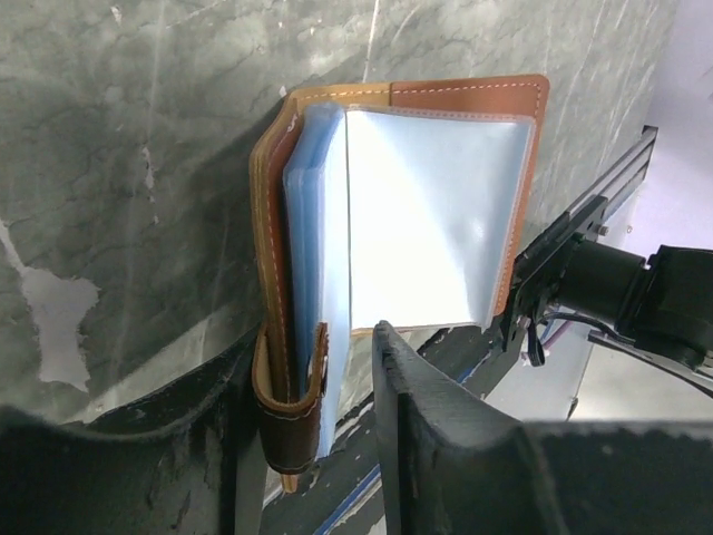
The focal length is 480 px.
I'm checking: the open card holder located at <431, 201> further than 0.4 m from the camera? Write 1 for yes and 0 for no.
0
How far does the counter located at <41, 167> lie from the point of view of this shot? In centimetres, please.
About 10.4 cm.
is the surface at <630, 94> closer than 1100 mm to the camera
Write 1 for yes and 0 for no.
1
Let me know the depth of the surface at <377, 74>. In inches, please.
6.9 in from the camera.
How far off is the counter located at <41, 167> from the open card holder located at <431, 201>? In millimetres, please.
I'd say 114 mm.
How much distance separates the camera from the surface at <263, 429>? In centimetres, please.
The camera is 11.3 cm from the surface at <263, 429>.
